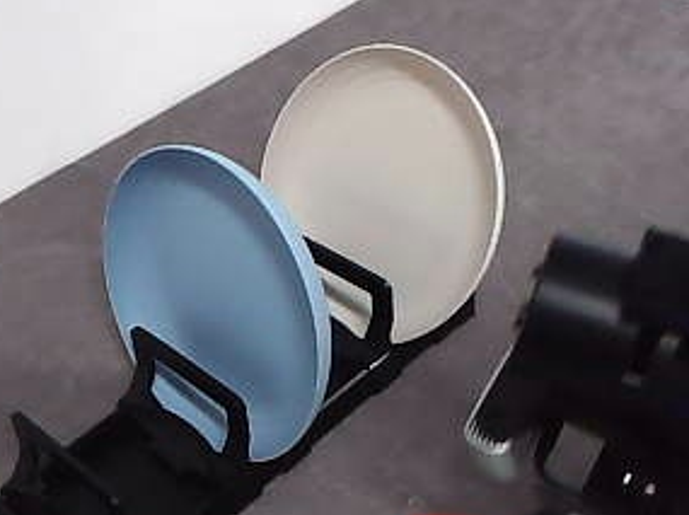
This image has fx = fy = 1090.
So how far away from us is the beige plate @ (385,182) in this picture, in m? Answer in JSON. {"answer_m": 0.761}
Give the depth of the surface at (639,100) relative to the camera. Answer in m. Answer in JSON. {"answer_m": 0.973}
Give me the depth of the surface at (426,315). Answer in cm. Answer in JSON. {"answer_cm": 72.3}
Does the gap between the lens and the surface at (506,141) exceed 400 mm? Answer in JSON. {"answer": true}
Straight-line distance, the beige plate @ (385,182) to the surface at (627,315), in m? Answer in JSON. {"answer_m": 0.328}
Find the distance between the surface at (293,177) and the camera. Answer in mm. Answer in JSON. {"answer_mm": 786}
